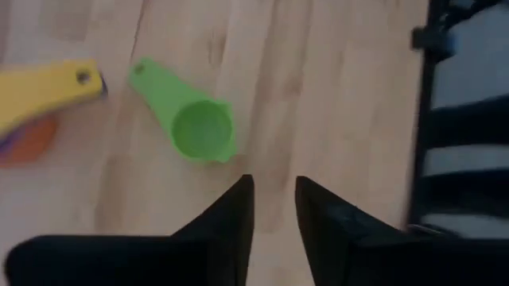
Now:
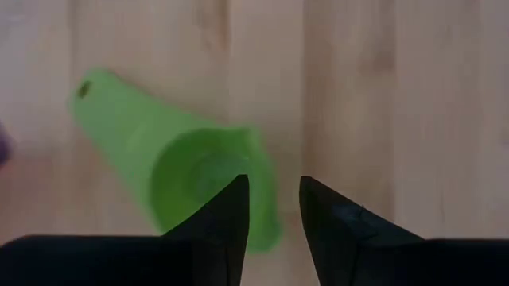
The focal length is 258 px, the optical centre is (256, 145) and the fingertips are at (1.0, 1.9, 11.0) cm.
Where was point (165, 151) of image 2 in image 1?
[185, 112]
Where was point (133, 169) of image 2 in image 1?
[166, 118]
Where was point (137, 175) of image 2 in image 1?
[168, 121]
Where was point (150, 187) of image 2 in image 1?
[175, 129]
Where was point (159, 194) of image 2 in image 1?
[177, 133]
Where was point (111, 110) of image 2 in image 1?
[156, 86]
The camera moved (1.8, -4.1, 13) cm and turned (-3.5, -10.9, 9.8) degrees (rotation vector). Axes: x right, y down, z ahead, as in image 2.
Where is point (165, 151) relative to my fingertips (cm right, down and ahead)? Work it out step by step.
Same point in image 1: (185, 112)
Lens distortion: small
Without the rotation = (185, 112) rotated by (3.5, 10.9, -9.8) degrees = (229, 105)
Disparity in x = 229 - 165 = 64 px
Pixels from centre = 229 - 256 = -27 px
Depth = (focal length · move right - pixels from centre · move ahead) / disparity = (258 · 1.8 - (-27) · 13) / 64 = (464.4 - (-351)) / 64 = 815.4 / 64 = 12.7 cm
Right of the camera = (x - centre x) · depth / focal length = (165 - 256) · 12.7 / 258 = -4.5 cm
Down from the camera = (y - centre y) · depth / focal length = (151 - 145) · 12.7 / 258 = 0.3 cm
Offset = (right, down, depth) - fingertips = (-4.5, 0.3, 12.7) - (1.0, 1.9, 11.0) = (-5.5, -1.6, 1.7) cm
Between the fingers? no
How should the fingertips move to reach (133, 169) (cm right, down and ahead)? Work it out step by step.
Same point in image 1: (166, 118)
Lens distortion: small
Without the rotation = (166, 118) rotated by (3.5, 10.9, -9.8) degrees = (213, 115)
Disparity in x = 213 - 133 = 80 px
Pixels from centre = 213 - 256 = -43 px
Depth = (focal length · move right - pixels from centre · move ahead) / disparity = (258 · 1.8 - (-43) · 13) / 80 = (464.4 - (-559)) / 80 = 1023.4 / 80 = 12.8 cm
Right of the camera = (x - centre x) · depth / focal length = (133 - 256) · 12.8 / 258 = -6.1 cm
Down from the camera = (y - centre y) · depth / focal length = (169 - 145) · 12.8 / 258 = 1.2 cm
Offset = (right, down, depth) - fingertips = (-6.1, 1.2, 12.8) - (1.0, 1.9, 11.0) = (-7.1, -0.7, 1.8) cm
Between the fingers? no
